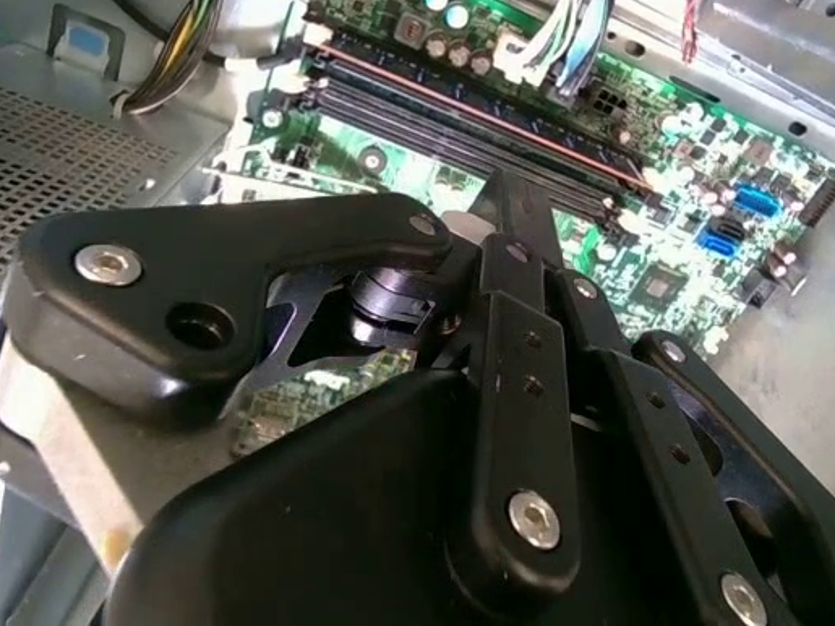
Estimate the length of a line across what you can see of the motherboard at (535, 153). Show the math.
Physical span ≈ 23.0 cm
Edges: (300, 65), (795, 252)
Span in pixels = √((795 - 300)² + (252 - 65)²) = 529 px
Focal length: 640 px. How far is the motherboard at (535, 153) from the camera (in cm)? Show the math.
Depth = focal length · physical span / span in pixels = 640 · 23.0 / 529 = 27.8 cm
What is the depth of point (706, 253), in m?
0.300
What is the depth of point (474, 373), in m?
0.084
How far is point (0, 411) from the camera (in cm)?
7.1
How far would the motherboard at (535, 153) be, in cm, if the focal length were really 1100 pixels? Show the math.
Depth = focal length · physical span / span in pixels = 1100 · 23.0 / 529 = 47.8 cm
